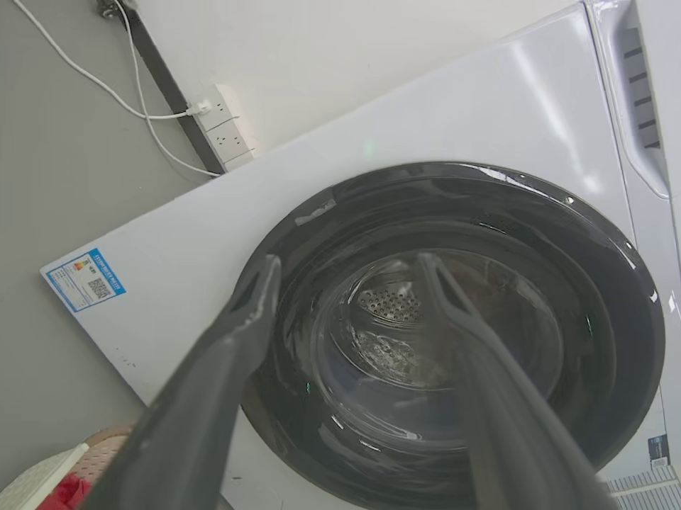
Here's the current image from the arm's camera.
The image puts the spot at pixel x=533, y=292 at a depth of 36.8 cm.
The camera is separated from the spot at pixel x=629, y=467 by 46.7 cm.
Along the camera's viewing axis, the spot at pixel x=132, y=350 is 54.1 cm out.
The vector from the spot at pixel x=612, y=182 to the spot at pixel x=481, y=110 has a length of 15.3 cm.
